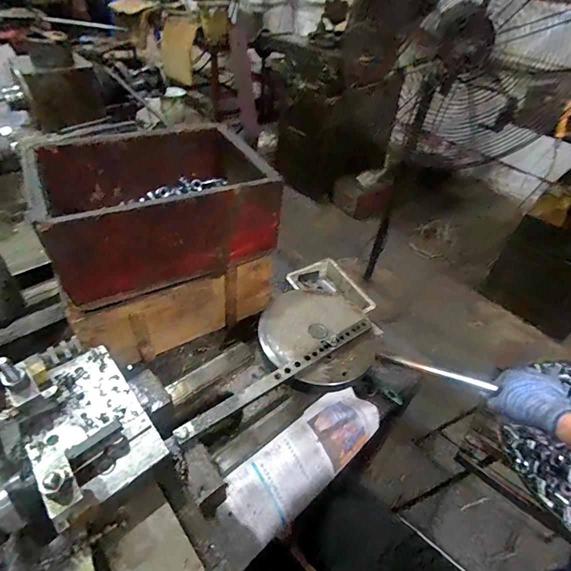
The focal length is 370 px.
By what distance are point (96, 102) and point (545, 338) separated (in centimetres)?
208.8

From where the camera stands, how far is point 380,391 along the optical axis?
0.671 metres

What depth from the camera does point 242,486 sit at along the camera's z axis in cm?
52.2

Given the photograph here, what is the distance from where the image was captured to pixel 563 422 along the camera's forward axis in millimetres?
476

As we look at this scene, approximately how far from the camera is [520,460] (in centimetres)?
64.2

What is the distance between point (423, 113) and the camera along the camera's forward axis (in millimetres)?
1529

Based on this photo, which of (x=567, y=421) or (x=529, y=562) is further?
(x=529, y=562)

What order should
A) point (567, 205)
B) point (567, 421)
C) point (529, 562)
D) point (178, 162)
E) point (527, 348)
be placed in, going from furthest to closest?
point (527, 348)
point (567, 205)
point (529, 562)
point (178, 162)
point (567, 421)

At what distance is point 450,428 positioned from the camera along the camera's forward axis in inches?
45.66

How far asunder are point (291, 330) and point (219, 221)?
0.207 meters

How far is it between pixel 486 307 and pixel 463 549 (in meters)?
1.148

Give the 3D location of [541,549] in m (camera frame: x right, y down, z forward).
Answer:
(0.772, 0.796, 1.104)

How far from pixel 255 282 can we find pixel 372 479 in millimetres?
934

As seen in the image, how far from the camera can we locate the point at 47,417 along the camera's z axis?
1.326 feet

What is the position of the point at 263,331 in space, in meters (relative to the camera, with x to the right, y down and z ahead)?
(-0.035, 0.073, 0.582)

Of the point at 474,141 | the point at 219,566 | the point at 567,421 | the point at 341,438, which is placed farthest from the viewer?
the point at 474,141

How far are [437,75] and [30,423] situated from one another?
1394mm

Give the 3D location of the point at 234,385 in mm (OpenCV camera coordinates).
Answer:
(-78, 155, 566)

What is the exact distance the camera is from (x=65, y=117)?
1012 mm

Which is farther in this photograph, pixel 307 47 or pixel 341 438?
pixel 307 47

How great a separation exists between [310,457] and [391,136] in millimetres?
2192

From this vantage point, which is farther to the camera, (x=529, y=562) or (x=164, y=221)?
(x=529, y=562)

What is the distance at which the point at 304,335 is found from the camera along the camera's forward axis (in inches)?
22.88
